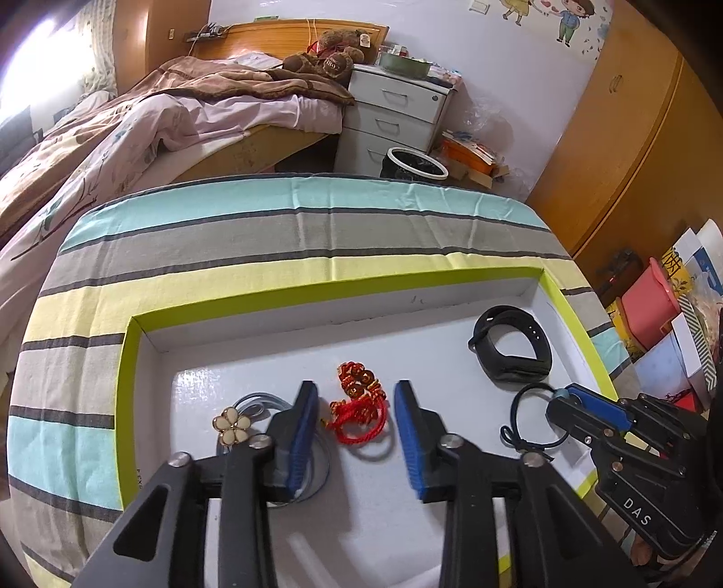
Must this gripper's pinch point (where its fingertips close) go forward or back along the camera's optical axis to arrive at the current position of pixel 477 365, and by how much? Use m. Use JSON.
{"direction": "forward", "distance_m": 0.029}

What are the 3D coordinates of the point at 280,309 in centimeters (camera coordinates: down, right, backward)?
(-0.4, -3.9, -13.4)

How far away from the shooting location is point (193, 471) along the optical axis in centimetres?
6.3

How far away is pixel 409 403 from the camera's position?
4.02 inches

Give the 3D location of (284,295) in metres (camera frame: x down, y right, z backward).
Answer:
(-0.010, -0.036, -0.129)

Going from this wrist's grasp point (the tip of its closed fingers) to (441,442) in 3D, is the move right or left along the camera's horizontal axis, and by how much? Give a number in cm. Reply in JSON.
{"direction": "right", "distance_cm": 2.6}

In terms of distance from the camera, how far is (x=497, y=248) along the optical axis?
0.800ft

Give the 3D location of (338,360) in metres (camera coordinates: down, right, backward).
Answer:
(0.023, -0.010, -0.144)

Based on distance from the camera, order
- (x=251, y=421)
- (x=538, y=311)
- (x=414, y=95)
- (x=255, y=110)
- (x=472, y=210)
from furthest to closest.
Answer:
(x=414, y=95)
(x=255, y=110)
(x=472, y=210)
(x=538, y=311)
(x=251, y=421)

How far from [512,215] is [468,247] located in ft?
0.430

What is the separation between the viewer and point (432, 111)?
83.3 cm

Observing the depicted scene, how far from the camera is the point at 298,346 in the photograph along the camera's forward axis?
0.144m

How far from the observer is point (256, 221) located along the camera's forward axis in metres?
0.196

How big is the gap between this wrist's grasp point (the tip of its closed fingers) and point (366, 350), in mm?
27

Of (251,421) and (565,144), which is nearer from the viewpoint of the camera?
(251,421)

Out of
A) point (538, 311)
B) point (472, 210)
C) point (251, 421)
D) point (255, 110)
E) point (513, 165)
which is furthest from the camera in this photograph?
point (513, 165)

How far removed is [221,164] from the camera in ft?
1.920

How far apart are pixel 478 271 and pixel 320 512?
16.4 cm

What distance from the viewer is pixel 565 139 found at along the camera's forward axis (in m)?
0.887

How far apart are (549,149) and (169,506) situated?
1.760 meters

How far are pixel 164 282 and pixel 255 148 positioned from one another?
2.369ft

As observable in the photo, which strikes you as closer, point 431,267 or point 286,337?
point 286,337

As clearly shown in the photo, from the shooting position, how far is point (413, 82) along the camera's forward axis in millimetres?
763

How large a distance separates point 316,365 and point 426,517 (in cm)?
9.6

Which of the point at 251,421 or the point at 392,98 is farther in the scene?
the point at 392,98

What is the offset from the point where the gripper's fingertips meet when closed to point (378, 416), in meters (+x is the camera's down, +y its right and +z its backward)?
(0.012, 0.010, 0.005)

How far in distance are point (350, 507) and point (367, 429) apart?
0.040m
